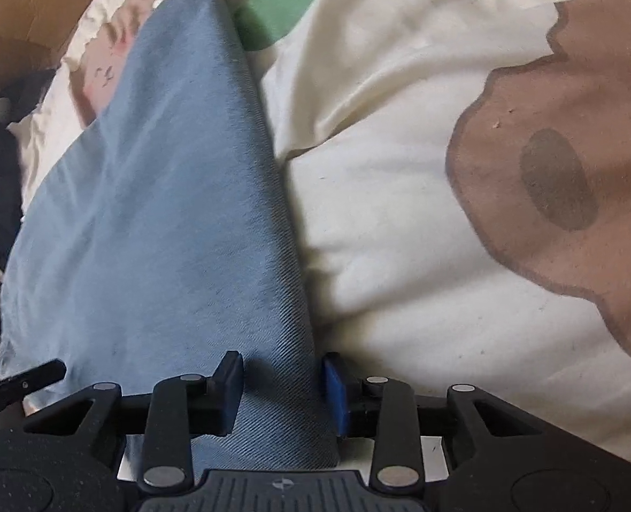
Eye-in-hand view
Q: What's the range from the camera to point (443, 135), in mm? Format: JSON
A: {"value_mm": 119}
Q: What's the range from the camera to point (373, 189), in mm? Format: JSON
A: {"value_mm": 135}
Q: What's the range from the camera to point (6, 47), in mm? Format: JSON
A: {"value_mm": 514}
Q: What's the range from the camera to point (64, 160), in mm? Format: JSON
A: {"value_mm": 311}
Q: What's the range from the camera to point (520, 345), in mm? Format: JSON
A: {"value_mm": 109}
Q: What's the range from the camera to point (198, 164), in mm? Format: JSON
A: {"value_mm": 181}
